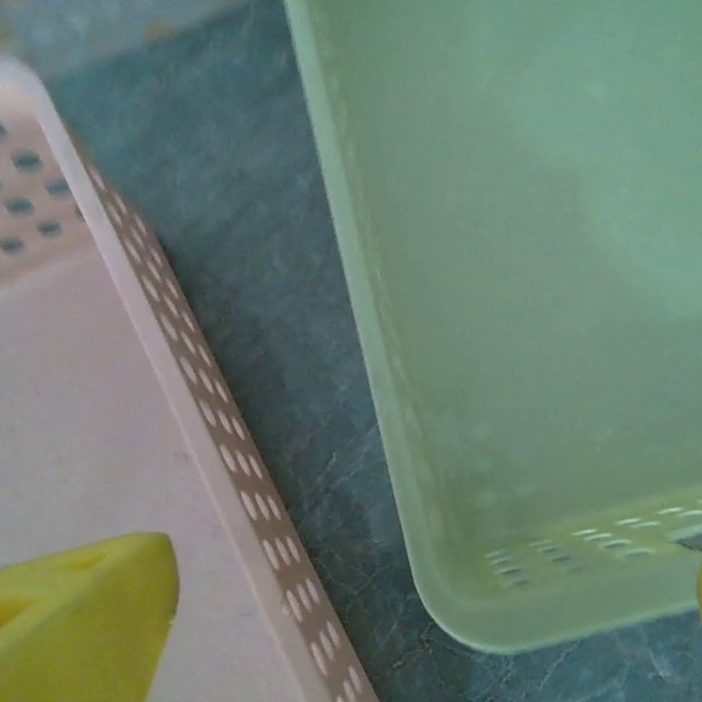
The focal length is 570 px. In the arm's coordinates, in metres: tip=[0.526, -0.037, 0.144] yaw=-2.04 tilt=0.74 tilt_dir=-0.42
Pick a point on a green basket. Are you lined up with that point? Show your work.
Green basket: pixel (622, 293)
Going straight down, the gripper lands at: (446, 548)
Offset right in the picture ≈ 0.069 m
Offset up in the picture ≈ 0.093 m
Picture right, in the arm's axes = (cos(yaw), sin(yaw)) = (cos(-2.04), sin(-2.04)) = (-0.452, -0.892)
Picture up, in the arm's axes = (-sin(yaw), cos(yaw)) = (0.892, -0.452)
Move = offset right · picture right + offset up · picture up = 0.069 · (-0.452, -0.892) + 0.093 · (0.892, -0.452) = (0.052, -0.104) m
Target = tip + move = (0.526, -0.037) + (0.052, -0.104) = (0.578, -0.141) m
Length of the move = √(0.052² + (-0.104)²) = 0.116 m
Lined up (within 0.02 m)? 0.116 ≥ 0.02, so no
